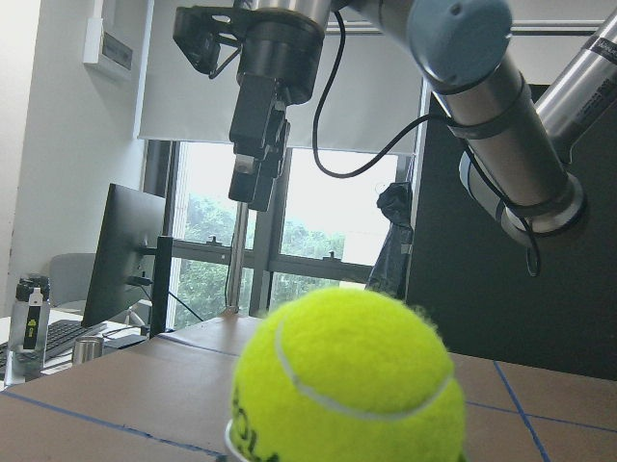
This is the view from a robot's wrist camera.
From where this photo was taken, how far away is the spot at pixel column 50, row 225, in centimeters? It's about 228.2 centimeters away.
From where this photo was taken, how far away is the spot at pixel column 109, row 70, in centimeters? It's about 250.1 centimeters away.
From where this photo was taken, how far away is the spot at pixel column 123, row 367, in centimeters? It's about 83.9 centimeters away.
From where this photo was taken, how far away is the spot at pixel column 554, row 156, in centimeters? It's about 47.4 centimeters away.
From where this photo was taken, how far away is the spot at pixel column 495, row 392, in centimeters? It's about 94.6 centimeters away.
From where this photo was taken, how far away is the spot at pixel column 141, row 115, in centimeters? It's about 285.6 centimeters away.
